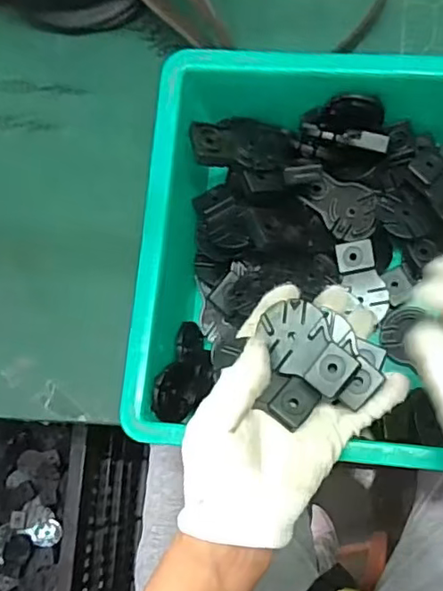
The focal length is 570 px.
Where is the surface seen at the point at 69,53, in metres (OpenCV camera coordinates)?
(-0.121, -0.192, 0.554)

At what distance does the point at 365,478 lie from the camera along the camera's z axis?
1046mm

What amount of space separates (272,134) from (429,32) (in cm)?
16.9

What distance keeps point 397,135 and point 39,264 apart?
1.002 feet

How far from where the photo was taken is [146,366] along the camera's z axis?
14.90 inches

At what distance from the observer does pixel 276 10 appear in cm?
53.2

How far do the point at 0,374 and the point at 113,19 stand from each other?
0.305 meters

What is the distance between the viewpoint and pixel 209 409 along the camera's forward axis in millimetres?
304

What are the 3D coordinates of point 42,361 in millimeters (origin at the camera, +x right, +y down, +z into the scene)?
(-144, 59, 486)

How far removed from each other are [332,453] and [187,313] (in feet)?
0.565

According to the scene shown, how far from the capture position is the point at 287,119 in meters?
0.468

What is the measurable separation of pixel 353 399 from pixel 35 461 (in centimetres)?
69.0

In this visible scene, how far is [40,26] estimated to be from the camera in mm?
561

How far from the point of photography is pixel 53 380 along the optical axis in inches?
18.61

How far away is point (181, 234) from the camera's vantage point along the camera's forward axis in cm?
43.5

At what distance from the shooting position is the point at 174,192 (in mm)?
416

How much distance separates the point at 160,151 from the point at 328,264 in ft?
0.440

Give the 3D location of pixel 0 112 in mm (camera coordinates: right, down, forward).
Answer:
(-179, -141, 547)
